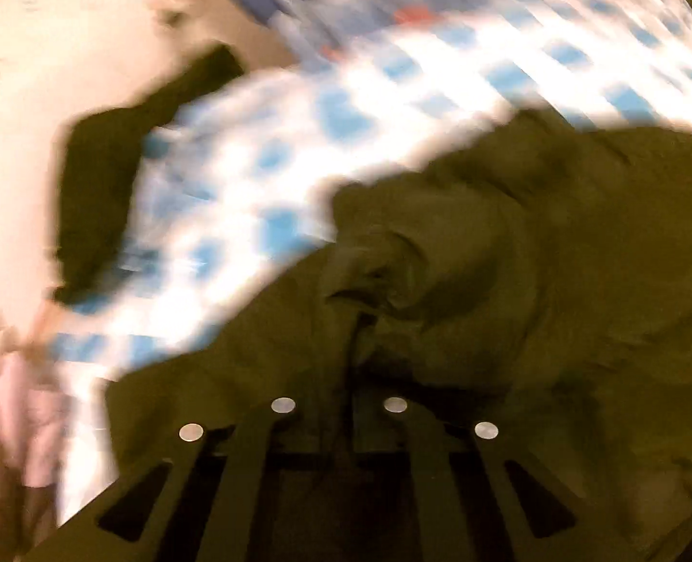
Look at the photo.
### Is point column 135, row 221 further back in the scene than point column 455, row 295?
Yes.

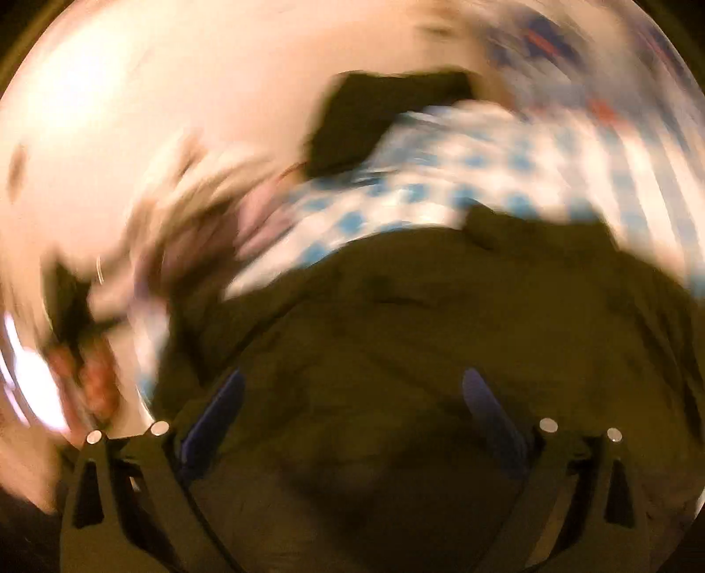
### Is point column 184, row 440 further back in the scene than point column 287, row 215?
No.

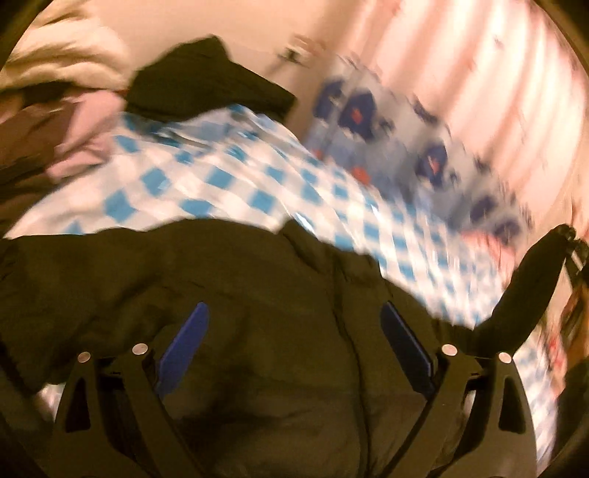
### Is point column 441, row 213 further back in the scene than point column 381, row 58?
Yes.

